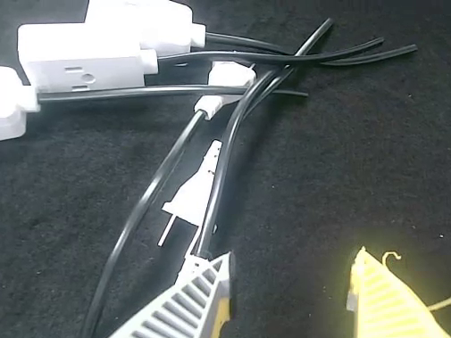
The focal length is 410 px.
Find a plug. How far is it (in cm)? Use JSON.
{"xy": [19, 100], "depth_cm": 17.5}
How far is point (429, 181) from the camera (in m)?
0.217
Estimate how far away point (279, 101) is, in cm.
22.0
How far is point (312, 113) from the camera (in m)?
0.221
